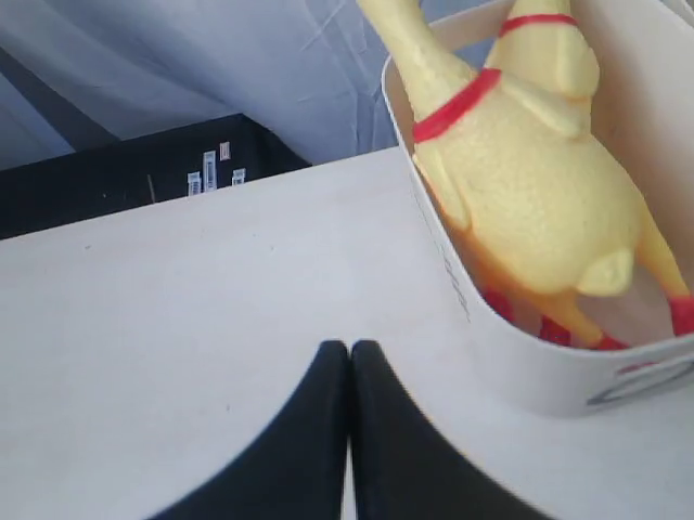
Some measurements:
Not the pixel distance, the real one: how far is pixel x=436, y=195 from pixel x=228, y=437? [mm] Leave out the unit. 229
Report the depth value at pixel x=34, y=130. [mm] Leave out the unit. 843
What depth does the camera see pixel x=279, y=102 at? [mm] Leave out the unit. 648
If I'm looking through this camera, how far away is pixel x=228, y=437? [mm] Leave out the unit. 378
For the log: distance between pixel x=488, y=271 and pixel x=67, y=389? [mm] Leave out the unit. 341
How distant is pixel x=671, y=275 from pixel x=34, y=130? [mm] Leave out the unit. 880
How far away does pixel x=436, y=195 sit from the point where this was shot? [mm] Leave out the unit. 285
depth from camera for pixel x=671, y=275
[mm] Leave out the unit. 308
